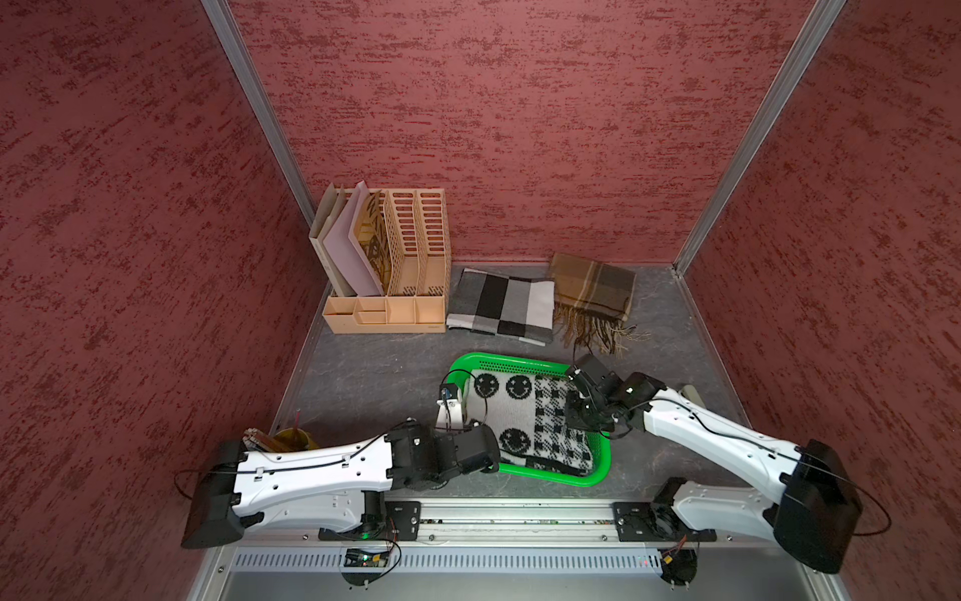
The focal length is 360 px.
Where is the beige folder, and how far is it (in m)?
(340, 287), 0.993 m
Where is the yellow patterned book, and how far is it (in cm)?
(371, 236), 101.1 cm
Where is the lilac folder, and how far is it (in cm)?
(354, 269), 100.4 cm
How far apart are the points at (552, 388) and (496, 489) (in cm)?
25.2
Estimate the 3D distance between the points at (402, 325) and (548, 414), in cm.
47.3
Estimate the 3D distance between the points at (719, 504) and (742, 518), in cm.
4.0
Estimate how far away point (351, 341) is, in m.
1.036
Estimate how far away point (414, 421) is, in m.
0.553
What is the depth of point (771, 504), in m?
0.489
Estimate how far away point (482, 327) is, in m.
1.038
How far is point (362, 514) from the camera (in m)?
0.624
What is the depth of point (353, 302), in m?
1.006
